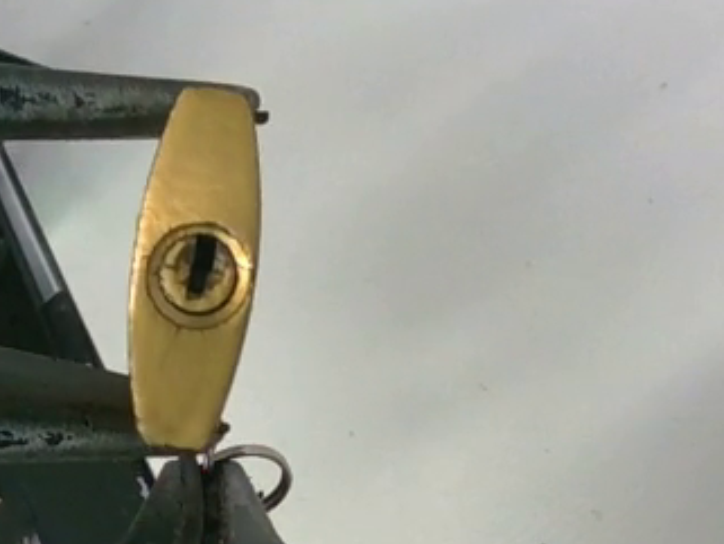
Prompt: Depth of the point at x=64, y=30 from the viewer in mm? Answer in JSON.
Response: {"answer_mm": 568}

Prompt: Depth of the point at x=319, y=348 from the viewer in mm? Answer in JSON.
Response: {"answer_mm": 426}

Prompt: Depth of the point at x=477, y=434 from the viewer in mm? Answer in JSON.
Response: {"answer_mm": 387}

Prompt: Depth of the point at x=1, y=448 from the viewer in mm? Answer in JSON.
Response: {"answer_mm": 111}

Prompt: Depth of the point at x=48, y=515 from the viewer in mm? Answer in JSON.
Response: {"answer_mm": 438}

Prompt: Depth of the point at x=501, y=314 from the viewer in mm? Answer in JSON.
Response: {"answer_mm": 403}

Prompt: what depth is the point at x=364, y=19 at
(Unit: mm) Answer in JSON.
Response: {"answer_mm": 486}

